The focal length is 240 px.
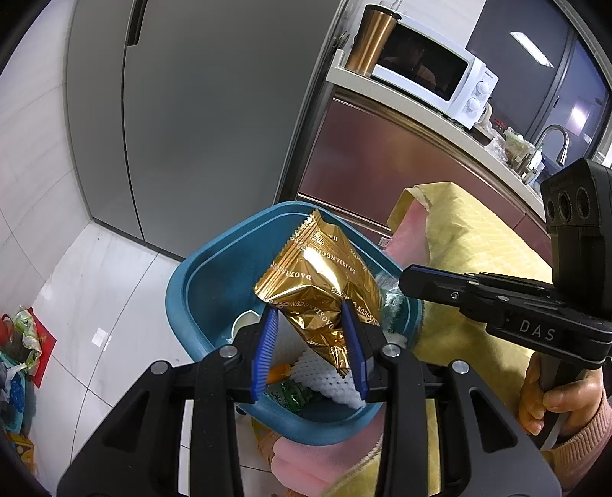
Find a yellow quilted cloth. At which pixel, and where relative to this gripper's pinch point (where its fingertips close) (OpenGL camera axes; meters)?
(478, 244), offset (0.204, 0.038, -0.098)

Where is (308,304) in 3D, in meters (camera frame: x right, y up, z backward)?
(0.000, -0.030, -0.122)

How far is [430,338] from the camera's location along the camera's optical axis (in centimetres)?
16.9

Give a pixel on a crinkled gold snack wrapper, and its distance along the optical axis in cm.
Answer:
(317, 275), 12.1 cm

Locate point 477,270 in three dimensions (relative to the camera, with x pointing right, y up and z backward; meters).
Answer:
(0.175, -0.023, -0.197)

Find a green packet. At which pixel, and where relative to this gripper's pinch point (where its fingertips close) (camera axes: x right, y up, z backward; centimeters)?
(291, 393), offset (-1.9, -13.6, -10.7)

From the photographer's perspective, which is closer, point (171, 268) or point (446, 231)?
point (446, 231)

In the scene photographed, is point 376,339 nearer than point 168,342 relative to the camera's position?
Yes

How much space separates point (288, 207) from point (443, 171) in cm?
50.0

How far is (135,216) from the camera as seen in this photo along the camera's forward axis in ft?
2.410

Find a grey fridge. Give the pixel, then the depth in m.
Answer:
[210, 95], 0.409 m

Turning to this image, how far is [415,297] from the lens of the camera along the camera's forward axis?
0.456ft

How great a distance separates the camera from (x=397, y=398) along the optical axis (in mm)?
55

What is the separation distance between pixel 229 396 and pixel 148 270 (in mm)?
995

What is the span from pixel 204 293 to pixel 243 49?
17.90 inches

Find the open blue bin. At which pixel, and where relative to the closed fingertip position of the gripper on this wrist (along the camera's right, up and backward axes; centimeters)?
[180, 290], offset (-9.2, 0.4, -2.0)

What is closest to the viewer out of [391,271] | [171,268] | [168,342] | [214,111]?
[391,271]

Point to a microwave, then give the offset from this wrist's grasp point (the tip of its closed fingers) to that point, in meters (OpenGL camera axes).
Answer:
(432,80), offset (0.385, 0.552, -0.382)

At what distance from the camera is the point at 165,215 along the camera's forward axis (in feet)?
2.301

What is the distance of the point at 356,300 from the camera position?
0.131m

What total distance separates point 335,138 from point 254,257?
1.373 feet

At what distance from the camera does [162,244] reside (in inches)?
32.32

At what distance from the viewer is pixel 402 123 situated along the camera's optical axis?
47.5cm
